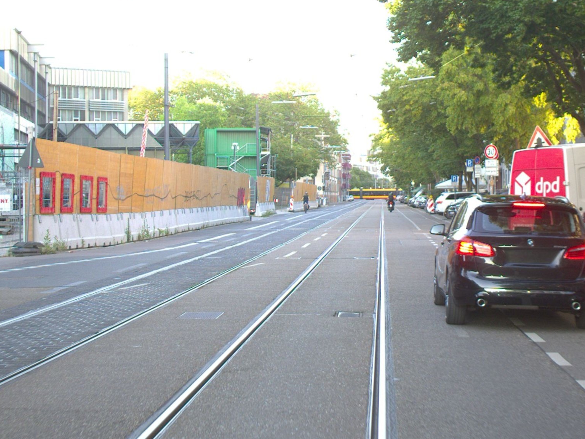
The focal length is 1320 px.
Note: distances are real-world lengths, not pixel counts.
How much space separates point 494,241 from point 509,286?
541 millimetres

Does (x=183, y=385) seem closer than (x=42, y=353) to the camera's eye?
Yes

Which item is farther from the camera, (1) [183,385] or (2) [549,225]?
(2) [549,225]

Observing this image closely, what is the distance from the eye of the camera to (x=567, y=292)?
49.0ft

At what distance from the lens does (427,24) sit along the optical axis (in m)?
31.2

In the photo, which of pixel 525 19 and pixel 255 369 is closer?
pixel 255 369

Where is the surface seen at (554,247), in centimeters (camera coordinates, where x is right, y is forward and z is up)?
(296, 1494, -31)

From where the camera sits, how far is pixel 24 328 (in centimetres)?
1505

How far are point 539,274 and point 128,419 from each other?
285 inches

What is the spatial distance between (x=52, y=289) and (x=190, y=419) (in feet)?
41.9

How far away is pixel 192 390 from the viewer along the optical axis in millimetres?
10427

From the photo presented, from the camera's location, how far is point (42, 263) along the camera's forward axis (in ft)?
96.0

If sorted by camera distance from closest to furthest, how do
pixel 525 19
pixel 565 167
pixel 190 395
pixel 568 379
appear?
pixel 190 395
pixel 568 379
pixel 565 167
pixel 525 19

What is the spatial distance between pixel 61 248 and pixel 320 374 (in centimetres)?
2487

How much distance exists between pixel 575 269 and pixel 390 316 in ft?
8.42

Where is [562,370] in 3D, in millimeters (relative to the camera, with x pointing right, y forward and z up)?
(2397, 11727, -1329)

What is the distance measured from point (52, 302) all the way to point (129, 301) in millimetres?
1079

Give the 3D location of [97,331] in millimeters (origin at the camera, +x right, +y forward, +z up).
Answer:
(-2185, 14746, -1244)

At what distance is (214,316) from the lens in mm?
16193

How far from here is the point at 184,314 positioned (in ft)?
54.8

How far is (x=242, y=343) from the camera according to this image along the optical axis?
13.5 meters

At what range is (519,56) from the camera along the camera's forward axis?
3961 centimetres

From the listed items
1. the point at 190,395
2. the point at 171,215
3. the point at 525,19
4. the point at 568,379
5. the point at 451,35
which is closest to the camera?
the point at 190,395
